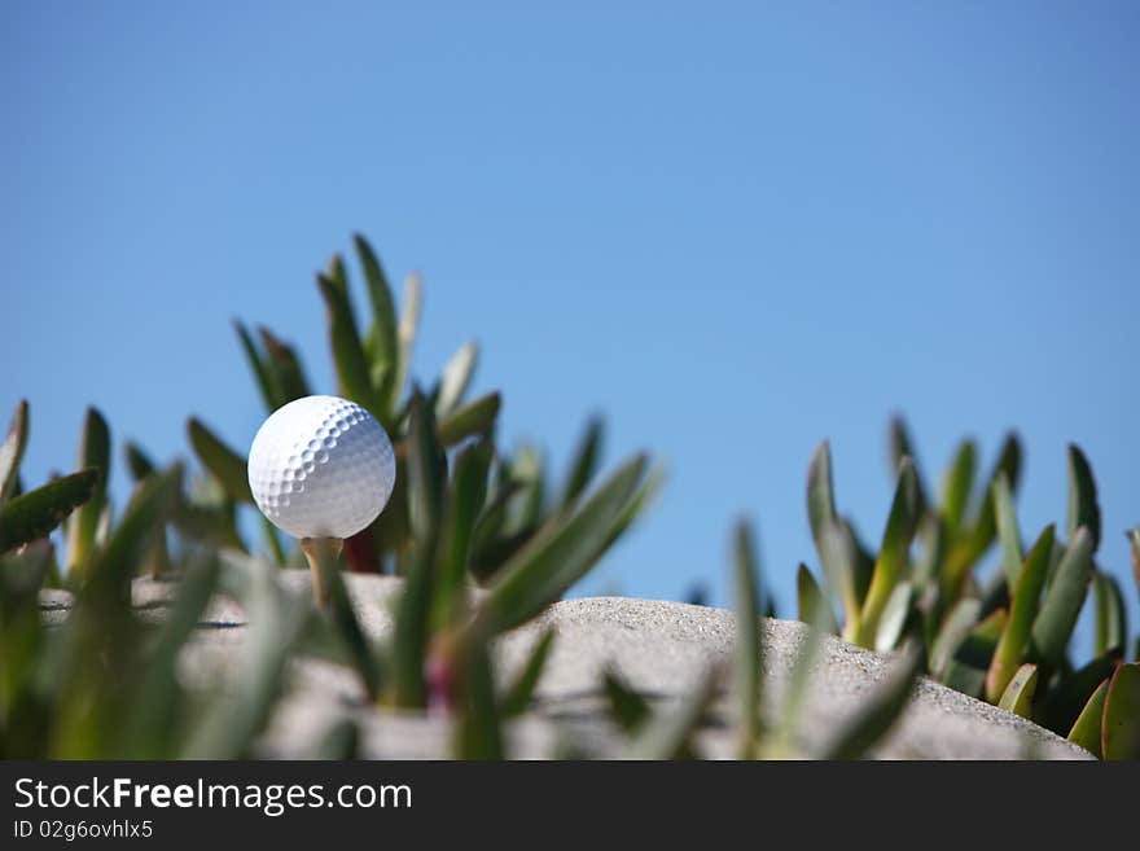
From where this photo was taken, how far away is the point at (x=910, y=624)? Answer in a sentence. Answer: It's 0.669 m away.
Would you say the thick green leaf at (x=748, y=637) sits under 0.2 m away from the camera? Yes or no? Answer: No.
From where this photo was taken, how far away is the white golf ball at (x=321, y=468)? Tell me briefly. Answer: Looks like 0.539 m.
Is it the case that the point at (x=271, y=637) lies farther from the camera than the point at (x=312, y=530)? Yes or no? Answer: No.
Is the gap between the camera and the point at (x=7, y=596) smaller than 0.84 m? Yes or no? Answer: Yes.
